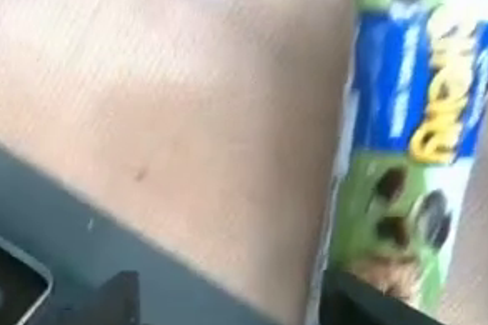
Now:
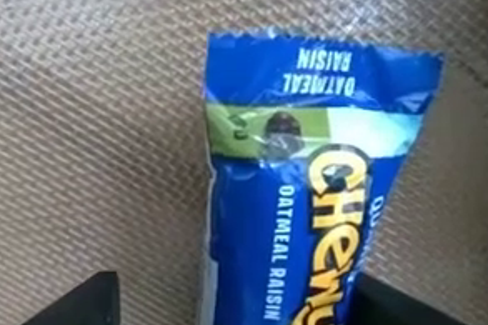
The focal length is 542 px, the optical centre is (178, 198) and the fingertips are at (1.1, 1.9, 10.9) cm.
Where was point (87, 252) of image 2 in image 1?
[246, 124]
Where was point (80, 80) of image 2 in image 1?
out of view
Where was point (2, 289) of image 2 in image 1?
[174, 159]
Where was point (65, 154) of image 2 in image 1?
[233, 43]
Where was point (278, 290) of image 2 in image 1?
[402, 112]
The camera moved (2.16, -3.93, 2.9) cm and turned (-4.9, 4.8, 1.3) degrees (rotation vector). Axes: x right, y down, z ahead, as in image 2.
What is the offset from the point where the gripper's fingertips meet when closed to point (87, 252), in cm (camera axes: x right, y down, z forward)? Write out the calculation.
Match in image 1: (246, 124)
Lens distortion: small
With the camera's turn undone = (246, 124) rotated by (4.9, -4.8, -1.3) degrees = (199, 76)
Disparity in y = 76 − 252 = -176 px
Pixels from centre = 76 − 198 = -122 px
Depth = (focal length × move down − pixels from centre × move ahead) ÷ disparity = (542 × (-3.93) − (-122) × 2.9) ÷ (-176) = (-2130.06 − (-353.8)) ÷ (-176) = -1776.26 ÷ (-176) = 10.1 cm
Right of the camera = (x − centre x) × depth ÷ focal length = (87 − 178) × 10.1 ÷ 542 = -1.7 cm
Down from the camera = (y − centre y) × depth ÷ focal length = (252 − 198) × 10.1 ÷ 542 = 1.0 cm
Offset = (right, down, depth) − fingertips = (-1.7, 1.0, 10.1) − (1.1, 1.9, 10.9) = (-2.8, -0.9, -0.8) cm
Between the fingers? maybe
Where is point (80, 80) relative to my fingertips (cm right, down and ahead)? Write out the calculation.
Match in image 1: out of view, so can't triangulate
Estimated depth ≈ 9.0 cm
Right of the camera = (x − centre x) × depth ÷ focal length = (80 − 178) × 9.0 ÷ 542 = -1.6 cm
Down from the camera = (y − centre y) × depth ÷ focal length = (80 − 198) × 9.0 ÷ 542 = -2.0 cm
Offset = (right, down, depth) − fingertips = (-1.6, -2.0, 9.0) − (1.1, 1.9, 10.9) = (-2.7, -3.9, -1.9) cm
Between the fingers? no
